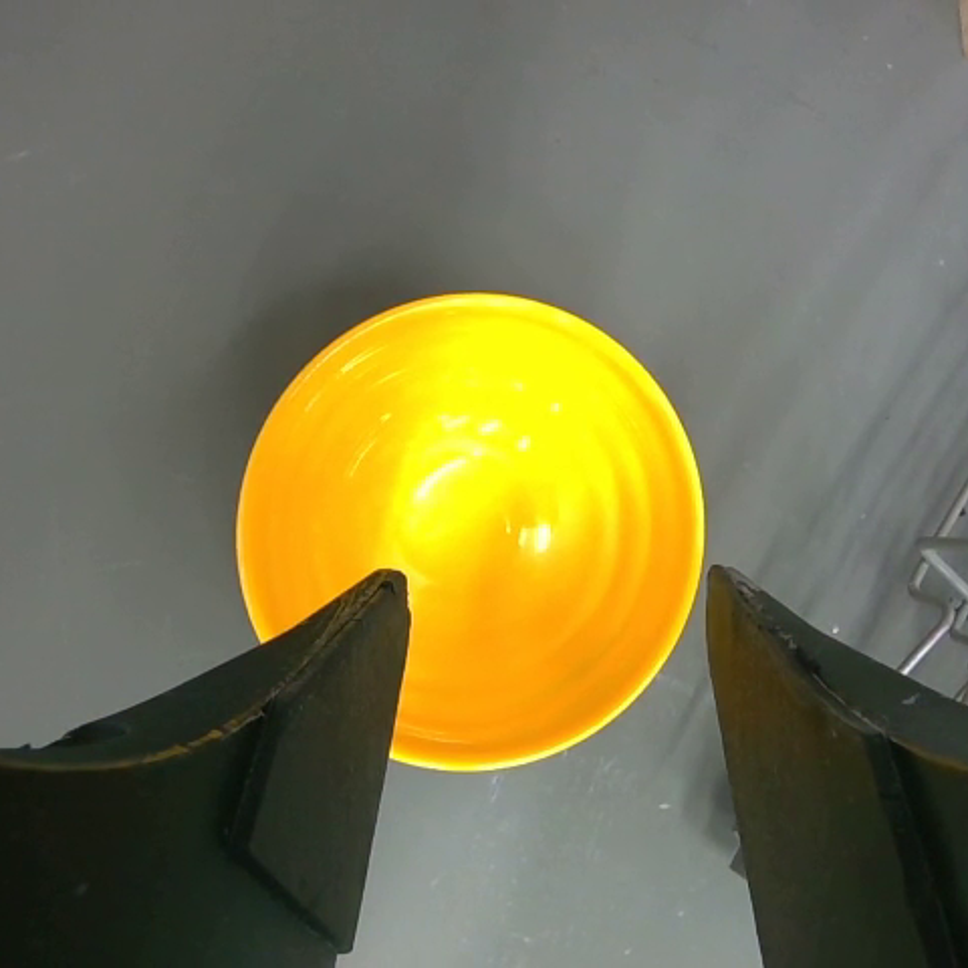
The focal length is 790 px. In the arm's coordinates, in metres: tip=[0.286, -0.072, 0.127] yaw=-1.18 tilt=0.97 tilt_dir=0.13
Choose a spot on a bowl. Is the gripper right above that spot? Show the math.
Bowl: at (468, 505)
Going straight down, the gripper lands at: (448, 564)
Gap right in the picture: about 0.005 m
Gap up in the picture: about 0.018 m
Picture right, in the arm's axes = (cos(yaw), sin(yaw)) = (cos(-1.18), sin(-1.18)) = (0.381, -0.925)
Picture up, in the arm's axes = (-sin(yaw), cos(yaw)) = (0.925, 0.381)
Move = gap right * picture right + gap up * picture up = 0.005 * (0.381, -0.925) + 0.018 * (0.925, 0.381) = (0.019, 0.002) m
Target = tip + move = (0.286, -0.072) + (0.019, 0.002) = (0.305, -0.070) m
Distance to move = sqrt(0.019^2 + 0.002^2) = 0.019 m
Lined up (within 0.02 m)? 0.019 < 0.02, so yes
